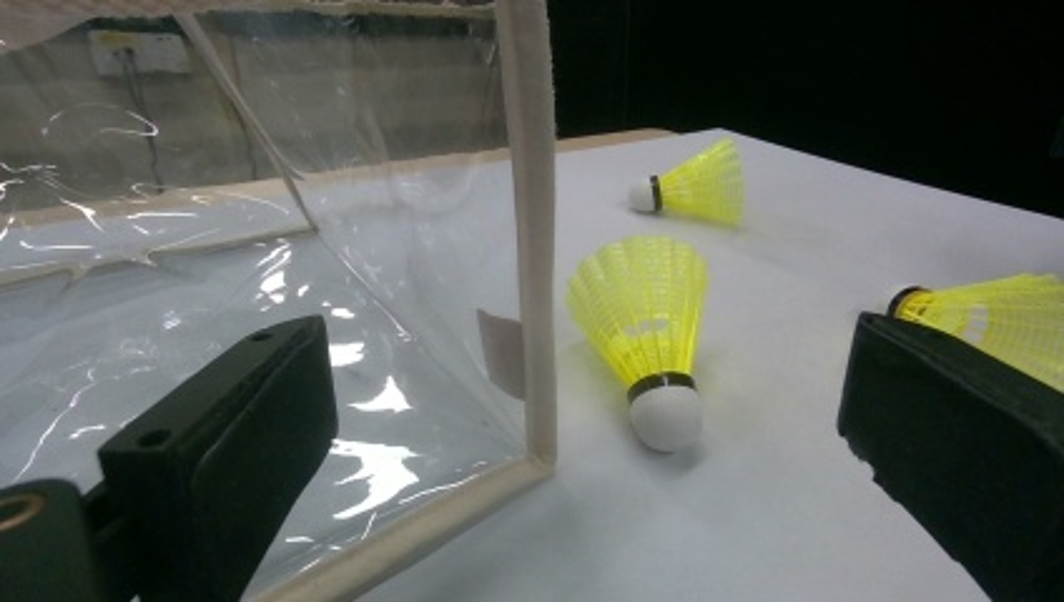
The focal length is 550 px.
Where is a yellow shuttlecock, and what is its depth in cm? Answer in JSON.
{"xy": [641, 282], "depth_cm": 22.2}
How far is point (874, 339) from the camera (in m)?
0.081
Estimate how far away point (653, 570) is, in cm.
16.3
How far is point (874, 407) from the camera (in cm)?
8.0
